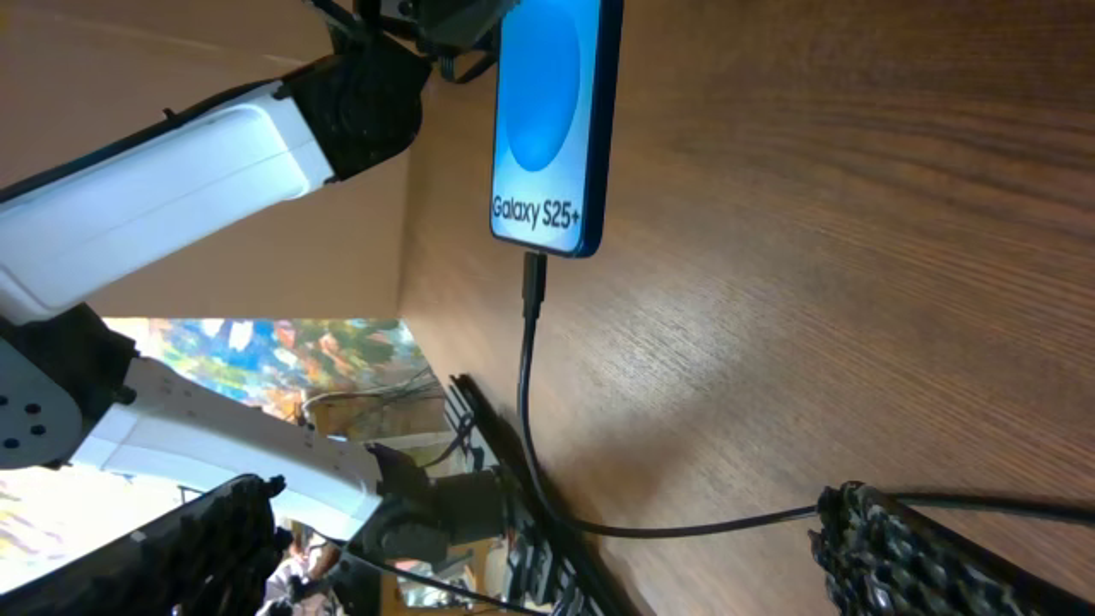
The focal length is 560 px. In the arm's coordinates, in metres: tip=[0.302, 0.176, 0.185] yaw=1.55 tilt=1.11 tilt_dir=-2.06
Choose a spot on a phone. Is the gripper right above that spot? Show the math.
Phone: pixel (560, 33)
Where the gripper would land: (1040, 407)
Offset right in the picture ≈ -0.070 m
Offset up in the picture ≈ 0.122 m
Picture right, in the arm's axes = (cos(yaw), sin(yaw)) = (cos(1.55), sin(1.55)) = (0.021, 1.000)
Picture up, in the arm's axes = (-sin(yaw), cos(yaw)) = (-1.000, 0.021)
Move = offset right × picture right + offset up × picture up = -0.070 × (0.021, 1.000) + 0.122 × (-1.000, 0.021) = (-0.123, -0.067) m
Target = tip + move = (0.302, 0.176) + (-0.123, -0.067) = (0.179, 0.109) m
Length of the move = √((-0.123)² + (-0.067)²) = 0.140 m
Lined up (within 0.02 m)? 0.140 ≥ 0.02, so no
